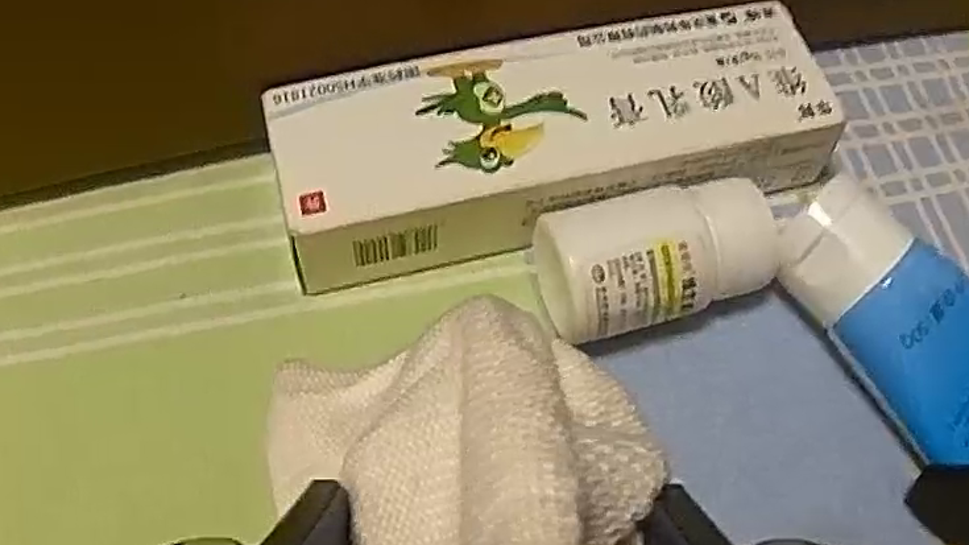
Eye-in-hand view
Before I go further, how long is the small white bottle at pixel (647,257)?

50 mm

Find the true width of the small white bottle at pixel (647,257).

27 mm

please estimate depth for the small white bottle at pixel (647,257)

192 mm

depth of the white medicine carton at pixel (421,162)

200 mm

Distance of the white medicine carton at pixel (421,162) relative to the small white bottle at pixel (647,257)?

50 mm

